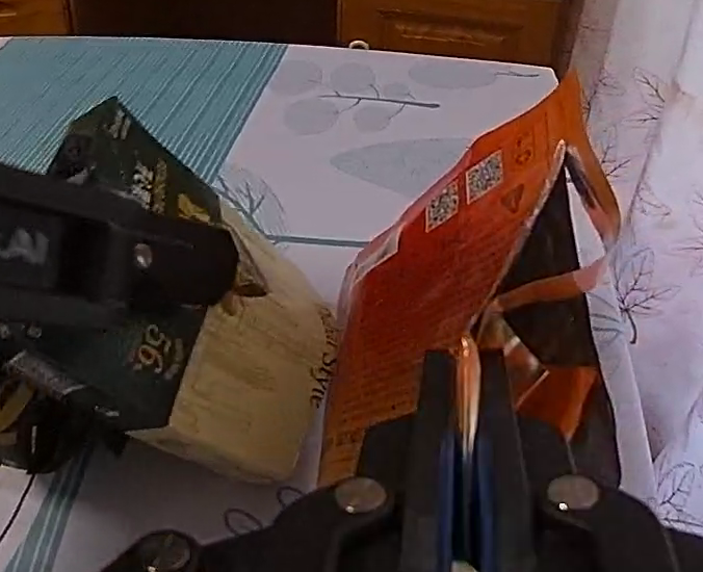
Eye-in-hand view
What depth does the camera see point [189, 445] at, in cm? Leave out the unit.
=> 16
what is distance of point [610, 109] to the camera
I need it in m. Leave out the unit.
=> 0.60
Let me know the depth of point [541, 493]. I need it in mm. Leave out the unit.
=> 81
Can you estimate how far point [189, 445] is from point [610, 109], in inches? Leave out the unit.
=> 23
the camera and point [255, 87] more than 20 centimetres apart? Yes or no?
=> yes
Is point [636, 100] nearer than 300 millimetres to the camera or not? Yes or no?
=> no
